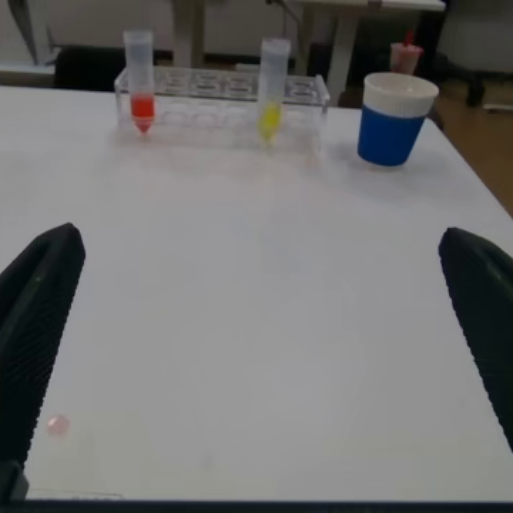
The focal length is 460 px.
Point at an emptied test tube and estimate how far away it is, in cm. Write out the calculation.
Location: (137, 37)
Edges: (137, 29), (145, 132)
Size in the image = √((145 − 137)² + (132 − 29)²) = 103 px
Physical size ≈ 11.5 cm
Depth = focal length × physical size / size in the image = 460 × 11.5 / 103 = 51.4 cm
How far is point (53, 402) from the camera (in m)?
0.281
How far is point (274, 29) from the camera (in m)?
3.174
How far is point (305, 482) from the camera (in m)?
0.250
